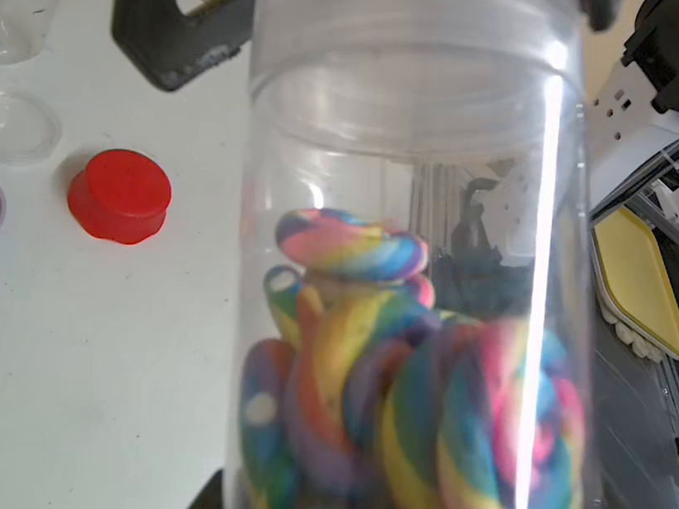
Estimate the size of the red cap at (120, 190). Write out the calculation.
Real size ~ 6.8 cm
Opposite edges: (105, 239), (133, 151)
Apparent size = sqrt((133 - 105)**2 + (239 - 151)**2) = 92 px
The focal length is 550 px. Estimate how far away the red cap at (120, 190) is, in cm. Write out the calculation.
Depth = focal length * real size / apparent size = 550 * 6.8 / 92 = 40.7 cm
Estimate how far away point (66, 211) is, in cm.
41.9
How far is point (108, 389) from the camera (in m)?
0.368
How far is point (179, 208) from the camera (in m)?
0.487
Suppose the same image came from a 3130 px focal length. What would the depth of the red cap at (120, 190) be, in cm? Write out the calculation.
Depth = focal length * real size / apparent size = 3130 * 6.8 / 92 = 231.3 cm
